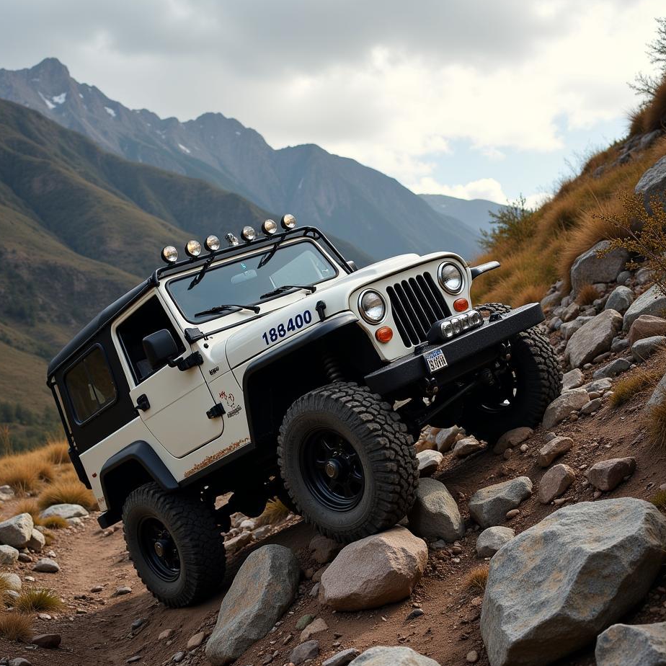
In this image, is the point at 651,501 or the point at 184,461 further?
the point at 184,461

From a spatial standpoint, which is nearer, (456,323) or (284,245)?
(456,323)

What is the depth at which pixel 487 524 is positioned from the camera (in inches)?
190

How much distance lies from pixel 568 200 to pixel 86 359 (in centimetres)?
893

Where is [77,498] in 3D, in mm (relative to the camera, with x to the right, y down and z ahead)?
(-4041, 2616, 11783)

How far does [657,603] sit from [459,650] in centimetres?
94

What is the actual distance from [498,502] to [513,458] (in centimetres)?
87

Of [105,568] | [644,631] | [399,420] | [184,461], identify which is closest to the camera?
[644,631]

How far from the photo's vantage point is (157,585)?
6.31 m

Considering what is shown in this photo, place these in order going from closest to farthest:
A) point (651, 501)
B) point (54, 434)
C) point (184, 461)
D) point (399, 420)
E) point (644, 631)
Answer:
point (644, 631) → point (651, 501) → point (399, 420) → point (184, 461) → point (54, 434)

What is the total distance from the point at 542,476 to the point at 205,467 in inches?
95.2

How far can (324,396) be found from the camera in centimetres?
456

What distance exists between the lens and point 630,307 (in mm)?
6977

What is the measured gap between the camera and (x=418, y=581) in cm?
438

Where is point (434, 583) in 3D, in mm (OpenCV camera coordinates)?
(599, 1472, 4391)

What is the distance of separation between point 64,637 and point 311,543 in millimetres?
2744

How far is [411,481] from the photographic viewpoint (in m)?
4.46

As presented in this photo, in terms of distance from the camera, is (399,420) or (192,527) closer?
(399,420)

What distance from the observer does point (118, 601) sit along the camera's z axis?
305 inches

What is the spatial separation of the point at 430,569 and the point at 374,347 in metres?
1.40

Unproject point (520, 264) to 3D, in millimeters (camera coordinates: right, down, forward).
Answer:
(2994, -1101, 12018)

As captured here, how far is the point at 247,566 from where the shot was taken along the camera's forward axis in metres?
5.28

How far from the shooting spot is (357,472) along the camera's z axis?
470cm
